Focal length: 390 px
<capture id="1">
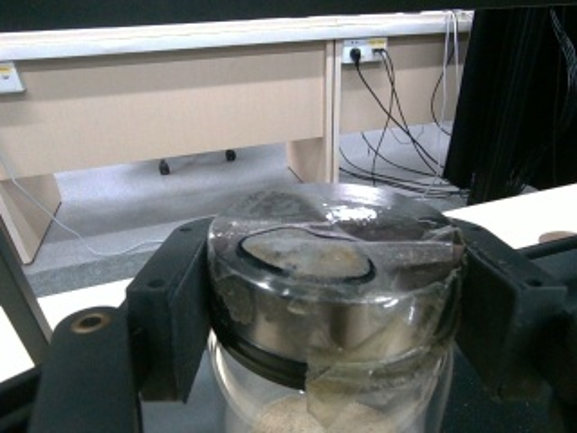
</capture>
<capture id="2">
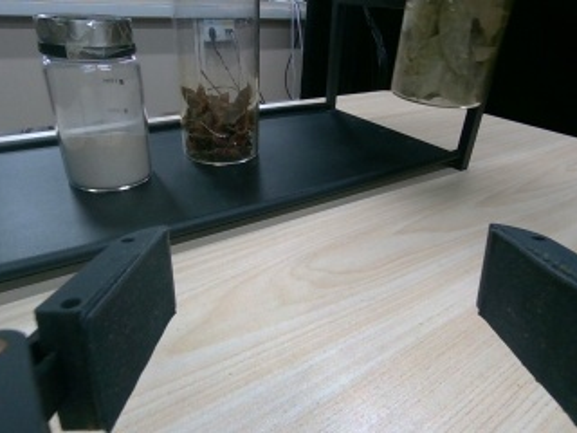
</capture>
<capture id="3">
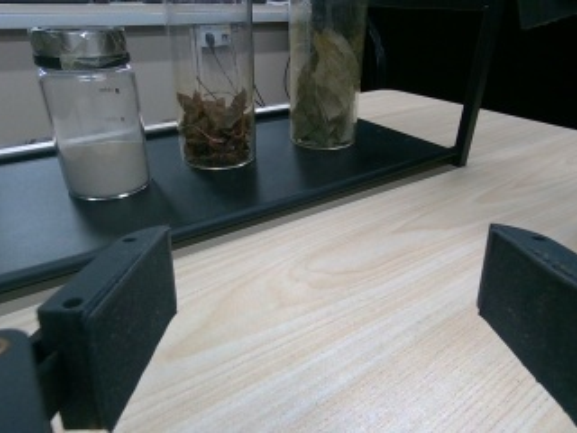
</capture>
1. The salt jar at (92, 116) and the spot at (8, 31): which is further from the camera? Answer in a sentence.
Of the salt jar at (92, 116) and the spot at (8, 31), the one sitting further away is the spot at (8, 31).
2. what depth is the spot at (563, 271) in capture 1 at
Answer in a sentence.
The range from the camera to the spot at (563, 271) in capture 1 is 0.25 m.
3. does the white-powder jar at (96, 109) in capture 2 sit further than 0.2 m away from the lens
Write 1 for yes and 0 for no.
1
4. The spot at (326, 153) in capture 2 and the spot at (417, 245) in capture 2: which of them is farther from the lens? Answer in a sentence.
Out of the spot at (326, 153) in capture 2 and the spot at (417, 245) in capture 2, the one further from the camera is the spot at (326, 153) in capture 2.
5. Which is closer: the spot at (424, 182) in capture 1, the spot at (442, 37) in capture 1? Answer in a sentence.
Weighing the spot at (424, 182) in capture 1 against the spot at (442, 37) in capture 1 for camera distance, the nearer is the spot at (442, 37) in capture 1.
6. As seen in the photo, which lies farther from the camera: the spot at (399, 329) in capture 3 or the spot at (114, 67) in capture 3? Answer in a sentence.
Comparing the spot at (399, 329) in capture 3 with the spot at (114, 67) in capture 3, the object at greater depth is the spot at (114, 67) in capture 3.
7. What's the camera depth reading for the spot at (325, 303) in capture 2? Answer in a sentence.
In camera coordinates, the spot at (325, 303) in capture 2 has a depth of 0.19 m.
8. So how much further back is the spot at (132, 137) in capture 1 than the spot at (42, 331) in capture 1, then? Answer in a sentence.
The distance from the camera to the spot at (132, 137) in capture 1 exceeds that to the spot at (42, 331) in capture 1 by 1.15 m.
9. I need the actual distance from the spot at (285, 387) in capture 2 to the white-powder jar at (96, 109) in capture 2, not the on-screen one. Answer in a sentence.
From the spot at (285, 387) in capture 2 to the white-powder jar at (96, 109) in capture 2 it is 0.20 m.
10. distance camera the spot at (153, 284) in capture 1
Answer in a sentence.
In camera coordinates, the spot at (153, 284) in capture 1 has a depth of 0.07 m.
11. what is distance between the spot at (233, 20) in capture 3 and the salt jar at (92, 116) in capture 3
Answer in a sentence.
The salt jar at (92, 116) in capture 3 lies at a distance from the spot at (233, 20) in capture 3 of about 0.12 m.
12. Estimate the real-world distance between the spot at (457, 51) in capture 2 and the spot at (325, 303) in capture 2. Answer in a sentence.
The spot at (325, 303) in capture 2 lies at a distance from the spot at (457, 51) in capture 2 of about 0.18 m.
